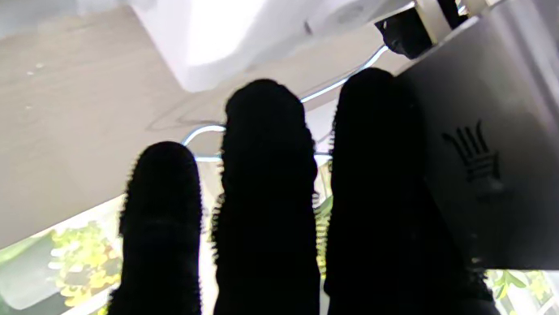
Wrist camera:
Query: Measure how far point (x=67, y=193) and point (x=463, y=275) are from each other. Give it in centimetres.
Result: 28.4 centimetres
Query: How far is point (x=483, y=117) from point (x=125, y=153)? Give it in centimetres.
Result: 24.5 centimetres
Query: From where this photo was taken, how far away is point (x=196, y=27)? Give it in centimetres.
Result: 7.0 centimetres
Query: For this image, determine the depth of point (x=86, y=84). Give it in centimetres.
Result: 15.7 centimetres
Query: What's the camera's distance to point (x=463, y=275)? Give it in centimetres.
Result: 9.7 centimetres
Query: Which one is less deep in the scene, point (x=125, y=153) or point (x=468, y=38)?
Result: point (x=468, y=38)
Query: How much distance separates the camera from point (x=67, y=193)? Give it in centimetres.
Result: 31.5 centimetres
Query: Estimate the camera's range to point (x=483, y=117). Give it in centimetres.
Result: 7.9 centimetres
